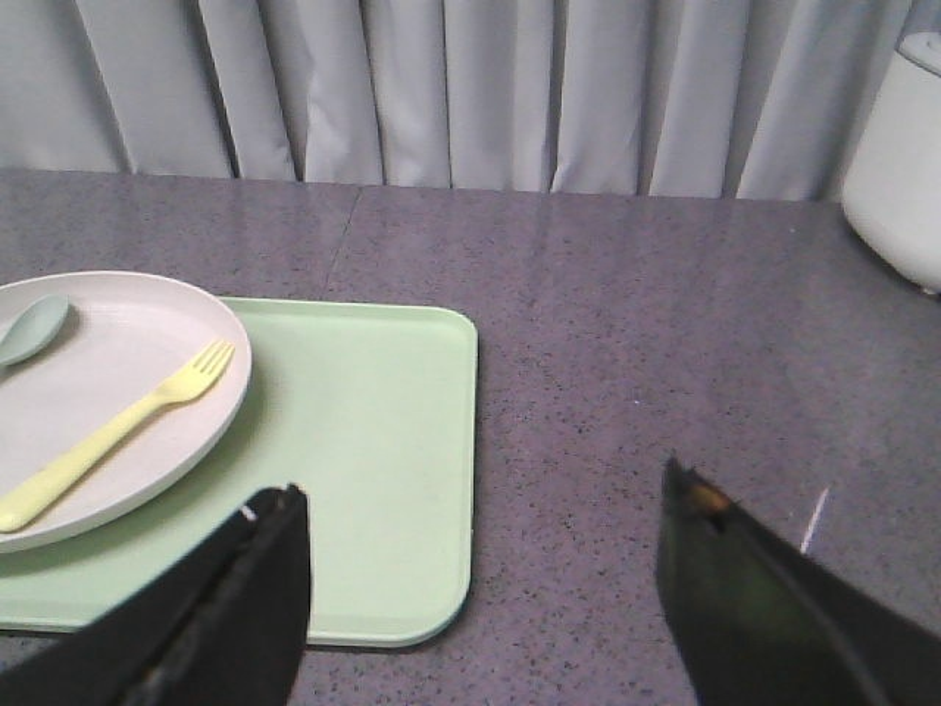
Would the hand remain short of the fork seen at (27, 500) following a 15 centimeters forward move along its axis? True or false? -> True.
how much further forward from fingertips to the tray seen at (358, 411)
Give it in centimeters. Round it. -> 30 centimeters.
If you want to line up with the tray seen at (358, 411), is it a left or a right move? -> Left.
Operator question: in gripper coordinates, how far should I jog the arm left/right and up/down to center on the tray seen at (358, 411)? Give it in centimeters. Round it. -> 7 centimeters left, then 13 centimeters down.
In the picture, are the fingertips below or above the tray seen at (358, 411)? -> Below.
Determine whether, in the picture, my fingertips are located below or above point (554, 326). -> Below.
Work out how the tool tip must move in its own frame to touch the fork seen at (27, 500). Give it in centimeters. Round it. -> 23 centimeters left, then 14 centimeters down, then 22 centimeters forward.
